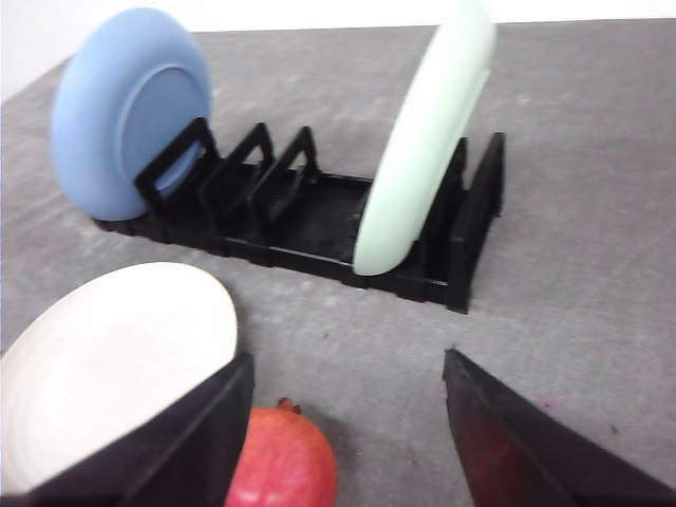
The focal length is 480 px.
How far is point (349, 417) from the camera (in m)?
0.318
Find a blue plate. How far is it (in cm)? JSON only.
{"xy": [134, 85], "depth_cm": 38.5}
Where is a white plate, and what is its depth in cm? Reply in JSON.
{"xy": [451, 74], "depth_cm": 24.1}
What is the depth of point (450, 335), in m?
0.344
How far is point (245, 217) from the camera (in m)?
0.455
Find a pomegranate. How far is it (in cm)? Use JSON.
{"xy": [287, 462], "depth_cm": 23.9}
